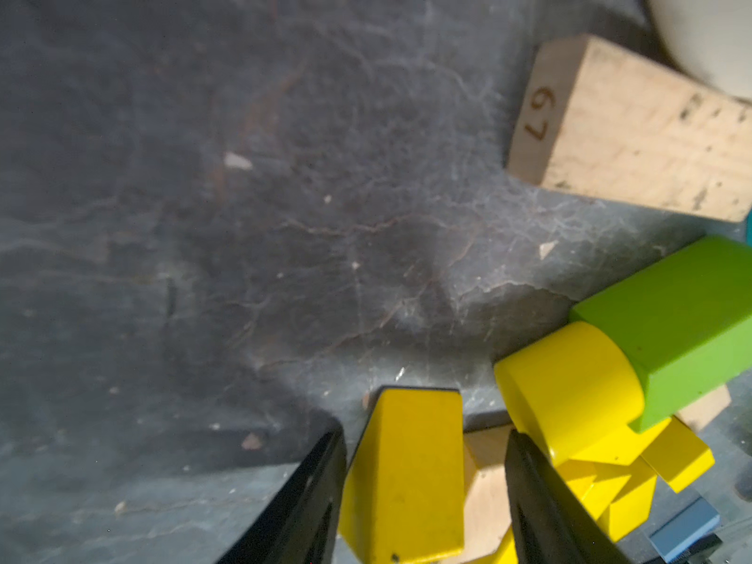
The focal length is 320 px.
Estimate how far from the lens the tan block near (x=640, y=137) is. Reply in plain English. Around 0.064 meters.
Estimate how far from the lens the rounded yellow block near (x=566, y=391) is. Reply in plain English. Around 0.087 meters.
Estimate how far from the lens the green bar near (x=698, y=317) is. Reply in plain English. Around 0.088 meters.
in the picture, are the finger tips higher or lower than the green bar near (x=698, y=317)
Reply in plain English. In the picture, the finger tips appear lower than the green bar near (x=698, y=317).
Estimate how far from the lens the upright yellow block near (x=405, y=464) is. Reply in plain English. Around 0.088 meters.
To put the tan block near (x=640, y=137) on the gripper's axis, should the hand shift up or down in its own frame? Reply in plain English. For pointing at the tan block near (x=640, y=137), the required vertical shift in the gripper's own frame is up.
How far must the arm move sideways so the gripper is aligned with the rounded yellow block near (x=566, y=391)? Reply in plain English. From here, 0.040 meters to the right.
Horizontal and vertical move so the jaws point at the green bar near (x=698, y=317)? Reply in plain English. The move is 0.077 meters to the right and 0.038 meters up.
